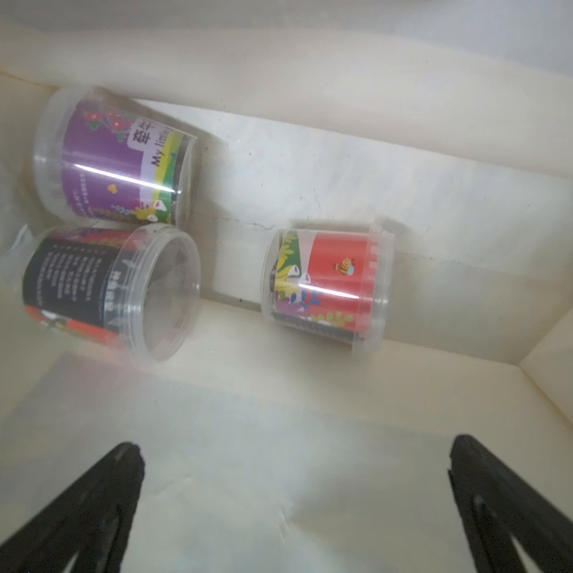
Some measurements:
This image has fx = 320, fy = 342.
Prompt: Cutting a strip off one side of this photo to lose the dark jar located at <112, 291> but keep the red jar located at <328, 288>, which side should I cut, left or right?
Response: left

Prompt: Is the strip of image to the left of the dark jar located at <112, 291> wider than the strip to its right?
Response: no

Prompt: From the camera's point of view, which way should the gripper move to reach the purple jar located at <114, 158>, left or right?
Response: left

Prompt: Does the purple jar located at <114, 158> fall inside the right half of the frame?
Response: no

